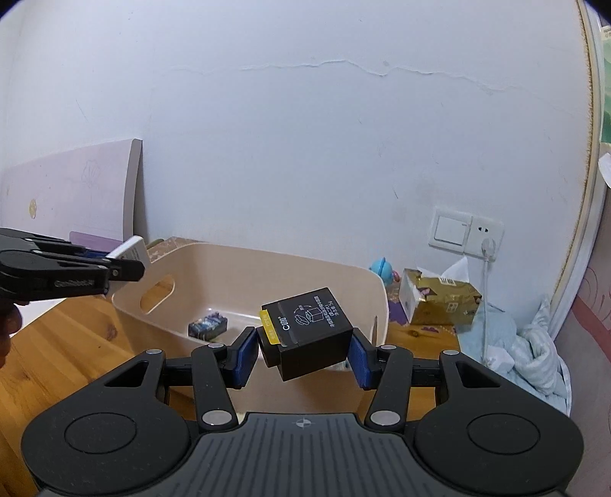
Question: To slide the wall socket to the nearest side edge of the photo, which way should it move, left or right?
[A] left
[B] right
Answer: B

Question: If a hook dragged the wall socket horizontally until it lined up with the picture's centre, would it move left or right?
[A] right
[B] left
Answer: B

